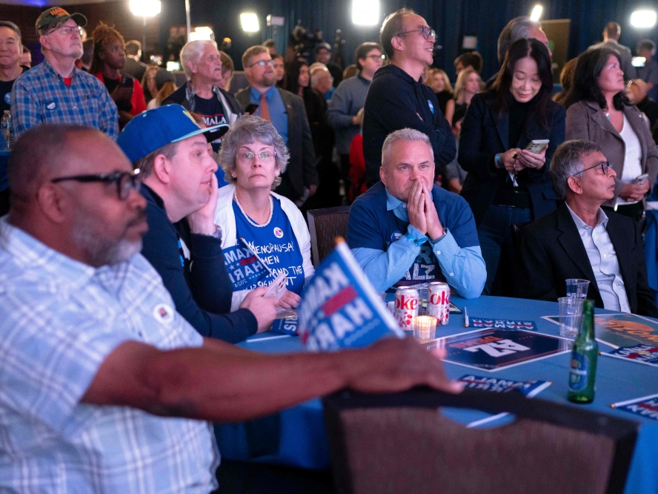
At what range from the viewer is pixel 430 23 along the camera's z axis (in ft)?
39.8

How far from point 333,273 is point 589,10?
11256 mm

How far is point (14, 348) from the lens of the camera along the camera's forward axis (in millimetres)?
1068

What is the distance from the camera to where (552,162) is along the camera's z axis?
3.16 metres

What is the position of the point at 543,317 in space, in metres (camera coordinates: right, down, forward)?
(0.72, 0.24, 2.22)

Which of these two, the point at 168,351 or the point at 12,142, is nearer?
the point at 168,351

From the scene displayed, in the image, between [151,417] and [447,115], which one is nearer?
[151,417]

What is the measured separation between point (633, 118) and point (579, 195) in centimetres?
143

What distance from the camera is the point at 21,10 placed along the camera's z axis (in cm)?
1556

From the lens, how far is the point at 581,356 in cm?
150

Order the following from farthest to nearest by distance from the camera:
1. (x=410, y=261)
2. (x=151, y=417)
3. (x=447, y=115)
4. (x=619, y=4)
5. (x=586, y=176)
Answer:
(x=619, y=4)
(x=447, y=115)
(x=586, y=176)
(x=410, y=261)
(x=151, y=417)

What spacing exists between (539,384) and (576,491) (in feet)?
2.01

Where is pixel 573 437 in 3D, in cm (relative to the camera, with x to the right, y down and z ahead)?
(36, 28, 97)

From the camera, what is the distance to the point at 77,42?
13.1 feet

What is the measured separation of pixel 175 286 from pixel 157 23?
14364mm

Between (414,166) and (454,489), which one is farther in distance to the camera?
(414,166)

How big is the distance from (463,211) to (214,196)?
41.3 inches

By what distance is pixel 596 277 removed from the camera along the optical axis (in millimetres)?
2929

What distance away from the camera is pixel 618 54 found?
4102 mm

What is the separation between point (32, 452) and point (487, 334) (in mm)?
1304

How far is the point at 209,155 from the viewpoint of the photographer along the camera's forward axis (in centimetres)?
214

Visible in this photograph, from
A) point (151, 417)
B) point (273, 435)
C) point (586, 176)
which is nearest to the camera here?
point (151, 417)

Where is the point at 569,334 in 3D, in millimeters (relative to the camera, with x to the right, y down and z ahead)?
(724, 262, 1996)
